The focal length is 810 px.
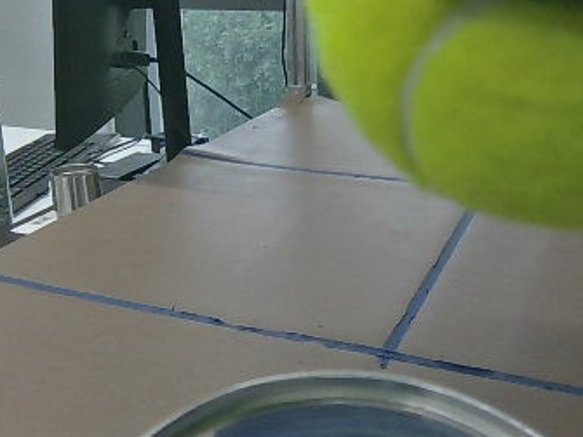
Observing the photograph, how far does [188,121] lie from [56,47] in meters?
0.335

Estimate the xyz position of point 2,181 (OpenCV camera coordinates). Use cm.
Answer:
(-35.9, -4.6, 100.1)

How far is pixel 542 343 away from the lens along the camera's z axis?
0.593m

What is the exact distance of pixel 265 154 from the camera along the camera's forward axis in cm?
109.0

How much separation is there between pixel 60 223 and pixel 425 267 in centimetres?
38.5

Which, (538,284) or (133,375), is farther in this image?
(538,284)

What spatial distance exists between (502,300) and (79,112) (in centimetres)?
60.2

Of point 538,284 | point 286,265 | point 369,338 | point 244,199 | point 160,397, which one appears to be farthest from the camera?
point 244,199

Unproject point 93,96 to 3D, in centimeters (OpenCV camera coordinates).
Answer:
(-26.6, -16.3, 107.8)

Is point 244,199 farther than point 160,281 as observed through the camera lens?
Yes

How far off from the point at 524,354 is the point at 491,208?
0.403 metres

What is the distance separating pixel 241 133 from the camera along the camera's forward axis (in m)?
1.196

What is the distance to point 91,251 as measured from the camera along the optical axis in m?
0.774

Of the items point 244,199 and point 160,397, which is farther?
point 244,199

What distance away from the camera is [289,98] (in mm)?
1376

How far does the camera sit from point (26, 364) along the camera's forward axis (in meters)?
0.576

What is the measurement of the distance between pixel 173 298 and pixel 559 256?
349 millimetres

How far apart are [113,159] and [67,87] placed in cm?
42.2

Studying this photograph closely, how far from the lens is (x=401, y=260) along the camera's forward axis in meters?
0.742

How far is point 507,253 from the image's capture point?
0.750m

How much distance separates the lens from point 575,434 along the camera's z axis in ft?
1.602

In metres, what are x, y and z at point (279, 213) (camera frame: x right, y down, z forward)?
(-0.013, -0.006, 0.865)

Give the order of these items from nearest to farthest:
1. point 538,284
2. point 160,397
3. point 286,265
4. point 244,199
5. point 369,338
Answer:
1. point 160,397
2. point 369,338
3. point 538,284
4. point 286,265
5. point 244,199
